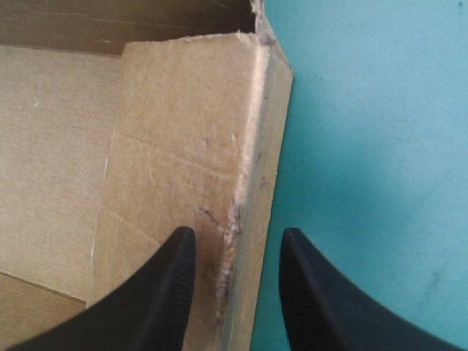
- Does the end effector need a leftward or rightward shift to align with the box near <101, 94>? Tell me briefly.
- For alignment with the box near <101, 94>, the direction of travel is left.
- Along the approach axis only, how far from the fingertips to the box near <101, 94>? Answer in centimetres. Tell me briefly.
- The axial distance from the jaws to the box near <101, 94> is 11.9 centimetres.
